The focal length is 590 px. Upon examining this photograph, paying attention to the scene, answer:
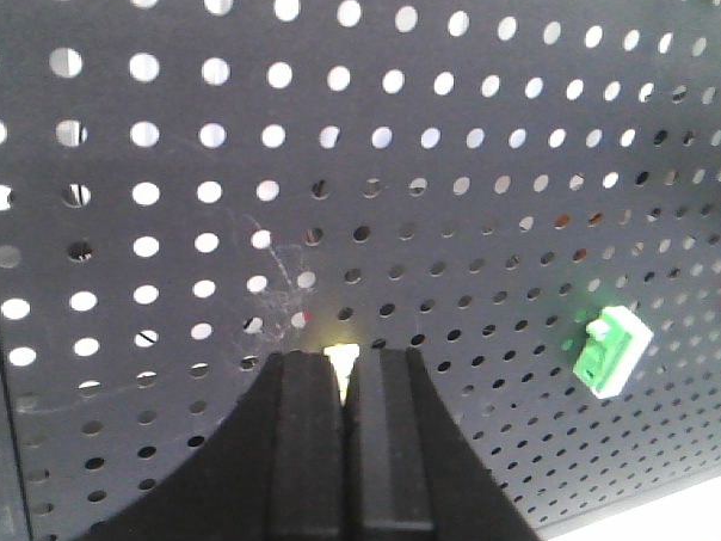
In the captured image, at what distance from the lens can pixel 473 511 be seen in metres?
0.07

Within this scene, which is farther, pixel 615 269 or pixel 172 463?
pixel 615 269

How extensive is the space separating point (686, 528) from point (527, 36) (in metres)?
0.39

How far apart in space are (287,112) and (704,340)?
275 mm

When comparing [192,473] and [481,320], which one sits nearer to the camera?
[192,473]

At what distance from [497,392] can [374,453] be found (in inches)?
7.68

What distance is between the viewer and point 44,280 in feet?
0.50

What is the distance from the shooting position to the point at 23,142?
0.13 m

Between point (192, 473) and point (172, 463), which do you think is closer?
point (192, 473)

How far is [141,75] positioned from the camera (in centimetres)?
13.5

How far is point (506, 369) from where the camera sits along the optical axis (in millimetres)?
258

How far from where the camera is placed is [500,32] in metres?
0.17

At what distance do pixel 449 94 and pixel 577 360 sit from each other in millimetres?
157

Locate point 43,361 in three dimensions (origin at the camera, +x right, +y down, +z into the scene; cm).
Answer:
(-8.9, 2.5, 16.5)

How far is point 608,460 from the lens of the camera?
0.35 m

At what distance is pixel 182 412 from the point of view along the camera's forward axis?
0.643 ft

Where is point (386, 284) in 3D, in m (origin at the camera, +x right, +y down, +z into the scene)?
(0.009, 0.005, 0.201)
